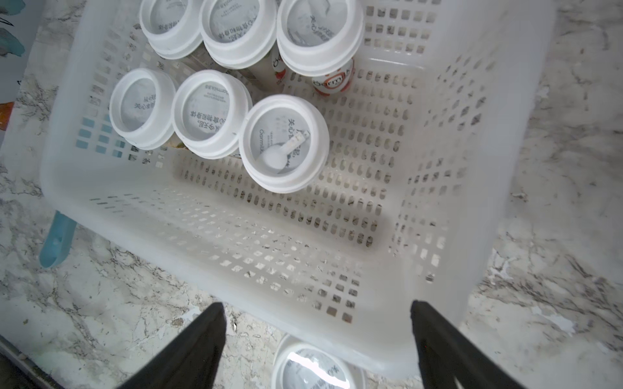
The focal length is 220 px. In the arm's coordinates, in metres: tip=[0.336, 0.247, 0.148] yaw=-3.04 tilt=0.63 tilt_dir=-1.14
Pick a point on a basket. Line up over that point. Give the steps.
Basket: at (323, 258)
Going straight down, the gripper lands at: (337, 274)
Offset right in the picture ≈ -0.016 m
Offset up in the picture ≈ 0.008 m
Picture right, in the arm's axes = (cos(yaw), sin(yaw)) = (cos(-3.04), sin(-3.04)) = (-0.995, -0.101)
Picture up, in the arm's axes = (-sin(yaw), cos(yaw)) = (0.101, -0.995)
Move = offset right × picture right + offset up × picture up = -0.016 × (-0.995, -0.101) + 0.008 × (0.101, -0.995) = (0.017, -0.006) m
Target = tip + move = (0.336, 0.247) + (0.017, -0.006) = (0.353, 0.241) m
Length of the move = √(0.017² + (-0.006)²) = 0.018 m
Lined up before the move (within 0.02 m)? 0.018 < 0.02, so yes
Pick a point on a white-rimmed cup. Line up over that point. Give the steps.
White-rimmed cup: at (282, 115)
Going straight down, the gripper lands at: (337, 274)
Offset right in the picture ≈ -0.038 m
Offset up in the picture ≈ 0.115 m
Picture right, in the arm's axes = (cos(yaw), sin(yaw)) = (cos(-3.04), sin(-3.04)) = (-0.995, -0.101)
Picture up, in the arm's axes = (-sin(yaw), cos(yaw)) = (0.101, -0.995)
Move = offset right × picture right + offset up × picture up = -0.038 × (-0.995, -0.101) + 0.115 × (0.101, -0.995) = (0.049, -0.111) m
Target = tip + move = (0.336, 0.247) + (0.049, -0.111) = (0.385, 0.136) m
Length of the move = √(0.049² + (-0.111)²) = 0.121 m
Lined up before the move (within 0.02 m)? 0.121 ≥ 0.02, so no
